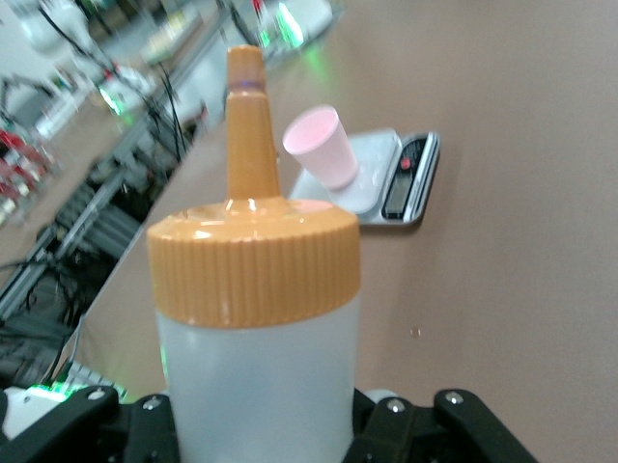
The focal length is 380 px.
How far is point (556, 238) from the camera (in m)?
0.357
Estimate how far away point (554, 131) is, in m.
0.427
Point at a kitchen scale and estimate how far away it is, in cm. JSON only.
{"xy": [387, 193], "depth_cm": 47.7}
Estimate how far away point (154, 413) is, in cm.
10.5
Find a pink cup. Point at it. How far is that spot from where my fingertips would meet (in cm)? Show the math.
Where the fingertips would meet: at (286, 368), depth ≈ 16.4 cm
Pink cup: at (316, 140), depth ≈ 46.0 cm
Ahead = object depth - fingertip depth = 46.0 - 16.4 = 29.6 cm
Right of the fingertips ≈ 1.7 cm
Down from the fingertips ≈ -17.4 cm
Straight-line distance = √(ahead² + right² + down²) = √(29.6² + 1.7² + (-17.4)²) = 34.4 cm
